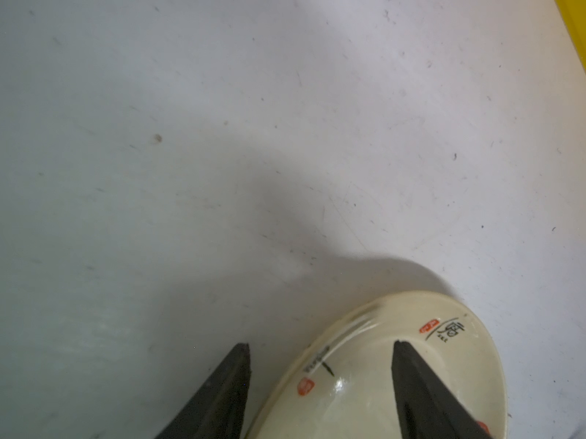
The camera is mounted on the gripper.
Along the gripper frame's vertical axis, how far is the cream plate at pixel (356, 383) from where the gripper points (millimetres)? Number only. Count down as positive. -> 23
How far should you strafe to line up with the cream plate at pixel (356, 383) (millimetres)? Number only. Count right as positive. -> 16
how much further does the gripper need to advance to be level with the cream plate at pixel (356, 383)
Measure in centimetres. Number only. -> 0.5
